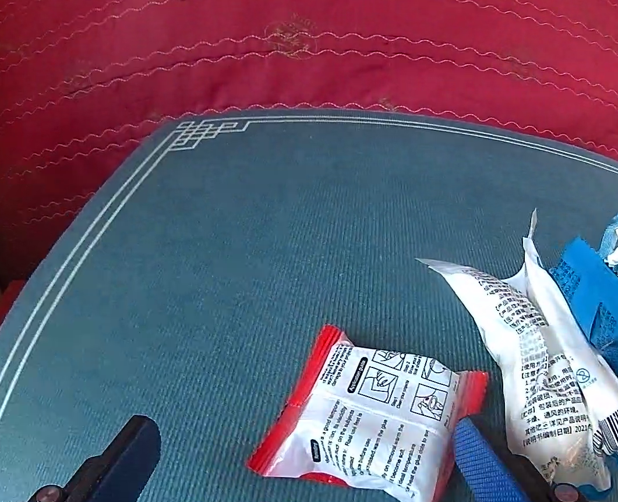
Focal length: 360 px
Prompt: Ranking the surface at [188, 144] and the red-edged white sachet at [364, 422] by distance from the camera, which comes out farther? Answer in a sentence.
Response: The surface at [188, 144] sits farther back.

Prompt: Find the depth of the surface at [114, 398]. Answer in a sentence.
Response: The camera is 13.7 cm from the surface at [114, 398].

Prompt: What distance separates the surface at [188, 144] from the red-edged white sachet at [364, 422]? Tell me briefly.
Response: Close to 30.9 cm.

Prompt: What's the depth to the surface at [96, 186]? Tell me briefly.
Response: Around 50.6 cm.

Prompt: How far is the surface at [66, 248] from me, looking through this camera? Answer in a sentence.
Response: Its depth is about 22.2 cm.

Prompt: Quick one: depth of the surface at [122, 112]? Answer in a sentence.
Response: The camera is 44.7 cm from the surface at [122, 112].

